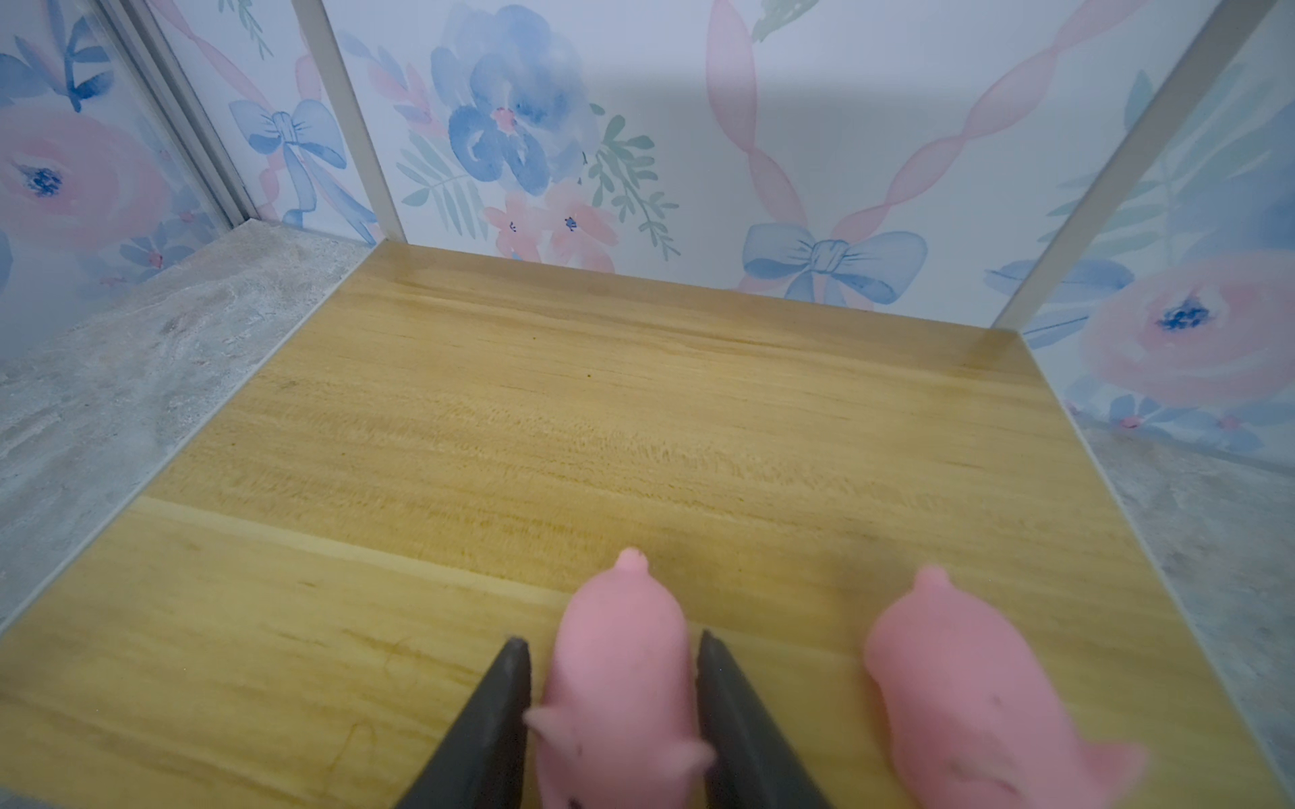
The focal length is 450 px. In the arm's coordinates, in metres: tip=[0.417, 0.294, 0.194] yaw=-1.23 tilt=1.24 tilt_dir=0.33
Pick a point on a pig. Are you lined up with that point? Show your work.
Pig: at (617, 673)
Going straight down, the gripper lands at: (607, 662)
Gap right in the image ~ 0.001 m
Gap up in the image ~ -0.006 m
Image right, in the arm's axes = (cos(yaw), sin(yaw)) = (cos(-1.23), sin(-1.23)) = (0.334, -0.942)
Image up, in the arm's axes = (-sin(yaw), cos(yaw)) = (0.942, 0.334)
Move = gap right * image right + gap up * image up = 0.001 * (0.334, -0.942) + (-0.006) * (0.942, 0.334) = (-0.005, -0.003) m
New position = tip + move = (0.417, 0.294) + (-0.005, -0.003) = (0.412, 0.291) m
Length of the move = sqrt((-0.005)**2 + (-0.003)**2) = 0.006 m
Lined up (within 0.02 m)? 0.006 < 0.02, so yes
